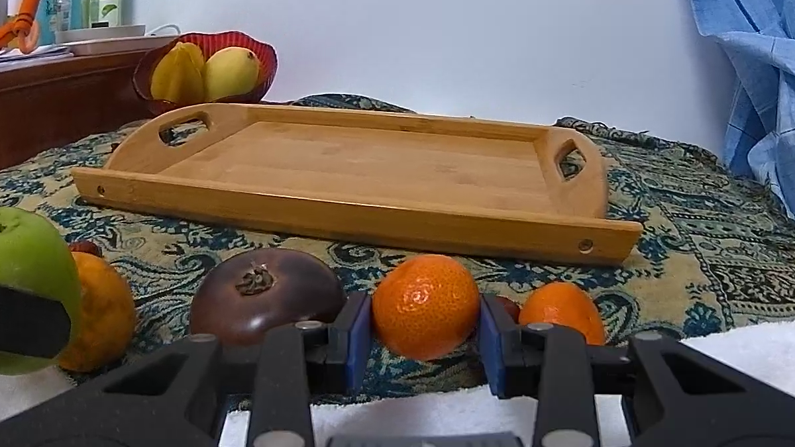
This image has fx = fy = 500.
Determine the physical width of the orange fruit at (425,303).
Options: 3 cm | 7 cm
3 cm
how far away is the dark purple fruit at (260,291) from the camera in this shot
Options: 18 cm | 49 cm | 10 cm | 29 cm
18 cm
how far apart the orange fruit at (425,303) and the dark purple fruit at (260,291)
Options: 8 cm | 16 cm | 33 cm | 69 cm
8 cm
